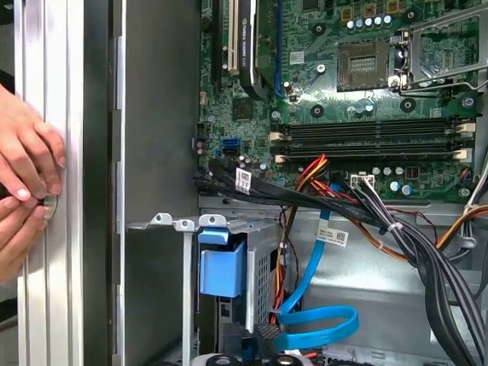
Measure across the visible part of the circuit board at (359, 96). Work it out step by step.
Actual size: about 24.3 cm
Edge pixels: (201, 90), (479, 101)
Size in the image = sqrt((479 - 201)^2 + (101 - 90)^2) = 278 px
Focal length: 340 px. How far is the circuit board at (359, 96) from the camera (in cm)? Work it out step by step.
Distance from the camera = focal length * actual size / size in the image = 340 * 24.3 / 278 = 29.7 cm
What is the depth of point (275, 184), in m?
0.250
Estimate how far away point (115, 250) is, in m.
0.209
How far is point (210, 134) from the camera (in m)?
0.347
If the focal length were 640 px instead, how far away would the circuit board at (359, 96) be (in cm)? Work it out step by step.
Distance from the camera = focal length * actual size / size in the image = 640 * 24.3 / 278 = 55.9 cm
